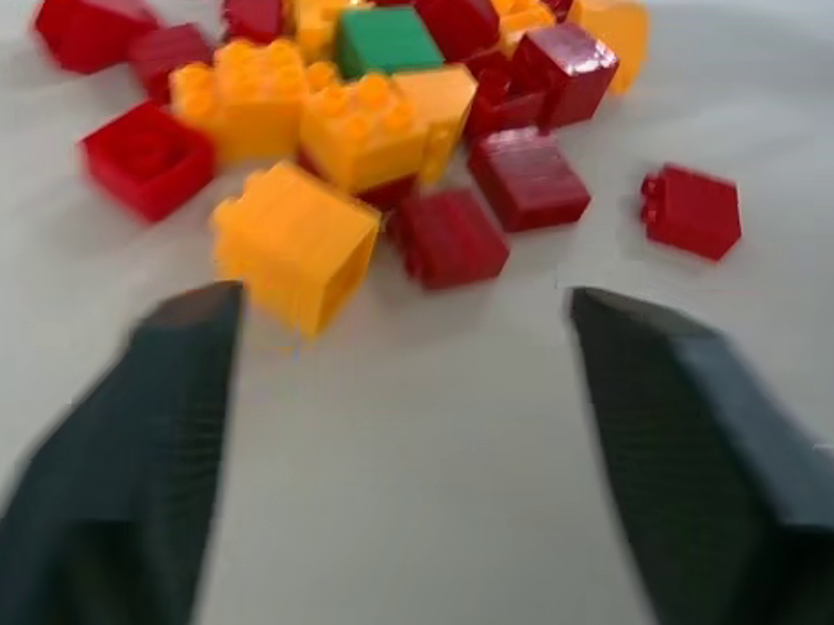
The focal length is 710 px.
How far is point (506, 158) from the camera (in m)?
0.243
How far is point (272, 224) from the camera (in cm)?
19.8
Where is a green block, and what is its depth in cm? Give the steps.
Pixel: (379, 38)
Opposite edges: (338, 45), (429, 35)
Apparent size = √((429 − 338)² + (45 − 35)²) = 92 px
True size ≈ 3.4 cm
Depth = focal length × true size / apparent size = 710 × 3.4 / 92 = 26.2 cm
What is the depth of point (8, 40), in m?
0.281
